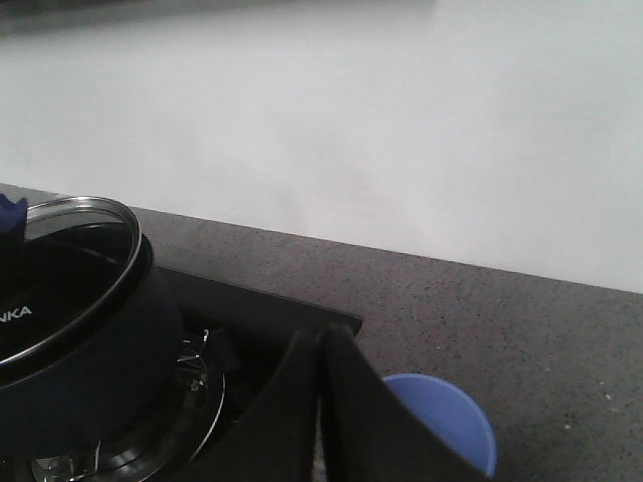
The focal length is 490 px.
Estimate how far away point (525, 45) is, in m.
0.367
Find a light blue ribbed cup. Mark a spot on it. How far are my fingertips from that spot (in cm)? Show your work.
Where the fingertips would meet: at (328, 364), depth ≈ 11.7 cm
Light blue ribbed cup: at (443, 407), depth ≈ 27.4 cm
Forward = object depth − fingertip depth = 27.4 − 11.7 = 15.7 cm
Right of the fingertips ≈ 6.5 cm
Down from the fingertips ≈ 6.6 cm
Distance = √(forward² + right² + down²) = √(15.7² + 6.5² + 6.6²) = 18.2 cm
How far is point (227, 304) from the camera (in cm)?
52.0
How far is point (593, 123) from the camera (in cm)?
36.2
